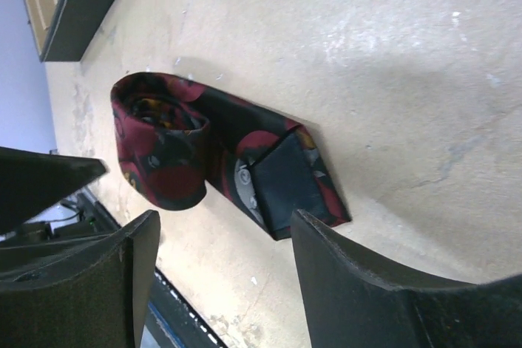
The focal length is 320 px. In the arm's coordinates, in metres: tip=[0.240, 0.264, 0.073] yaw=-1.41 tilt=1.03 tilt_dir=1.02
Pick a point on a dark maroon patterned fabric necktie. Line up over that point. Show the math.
Dark maroon patterned fabric necktie: pixel (197, 136)
Spot straight below the gripper: (299, 192)
Error right in the picture ≈ -0.066 m
Error up in the picture ≈ 0.027 m
Picture right, in the arm's axes = (cos(yaw), sin(yaw)) = (cos(-1.41), sin(-1.41)) = (0.160, -0.987)
Picture up, in the arm's axes = (-sin(yaw), cos(yaw)) = (0.987, 0.160)
Move = error right × picture right + error up × picture up = -0.066 × (0.160, -0.987) + 0.027 × (0.987, 0.160) = (0.016, 0.069) m
Target = tip + move = (0.240, 0.264) + (0.016, 0.069) = (0.256, 0.333) m
Length of the move = √(0.016² + 0.069²) = 0.071 m
Already lined up (within 0.02 m)? 0.071 ≥ 0.02, so no
